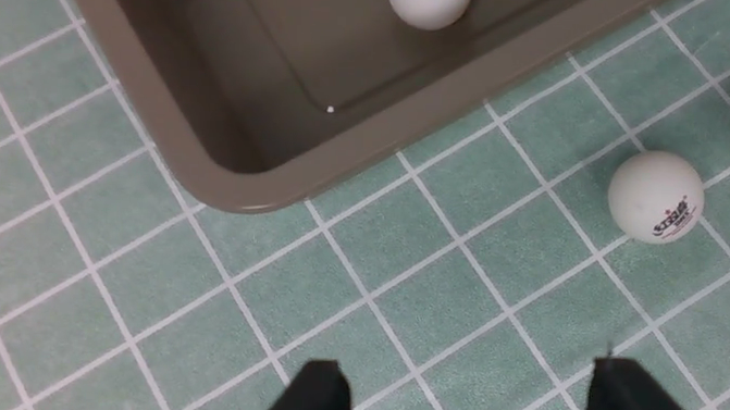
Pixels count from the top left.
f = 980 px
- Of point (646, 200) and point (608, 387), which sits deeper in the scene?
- It would be point (646, 200).
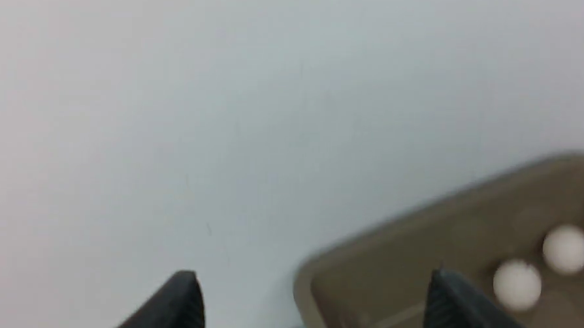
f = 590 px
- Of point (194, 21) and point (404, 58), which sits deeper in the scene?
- It would be point (404, 58).
